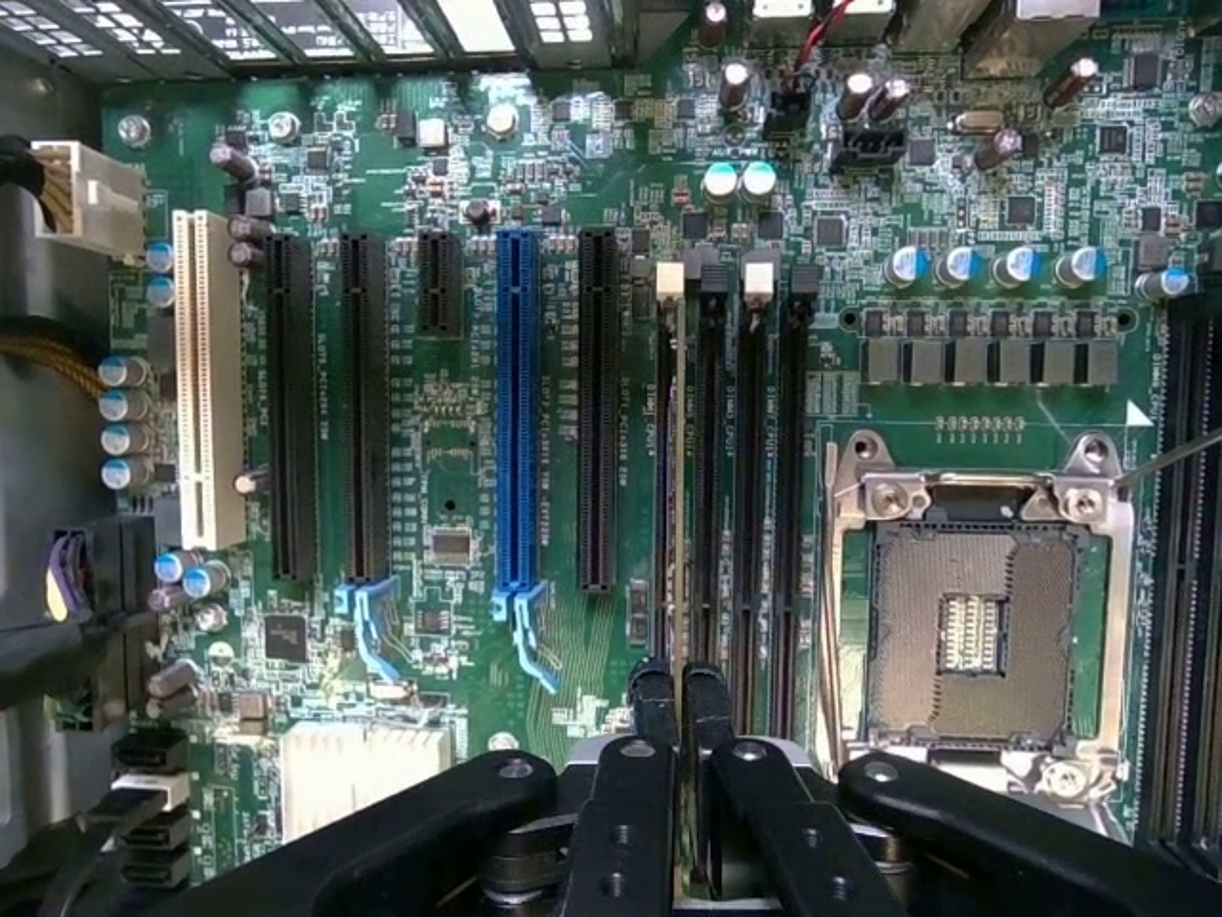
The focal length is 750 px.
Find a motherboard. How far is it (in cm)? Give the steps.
Position in the image: (558, 377)
Edges: (107, 464), (1164, 419)
Apparent span = sqrt((1164 - 107)^2 + (464 - 419)^2) = 1058 px
Physical span: about 27.2 cm
Distance from the camera = focal length * physical span / apparent span = 750 * 27.2 / 1058 = 19.3 cm
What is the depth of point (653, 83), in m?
0.189
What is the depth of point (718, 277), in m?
0.173
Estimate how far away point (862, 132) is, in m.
0.177
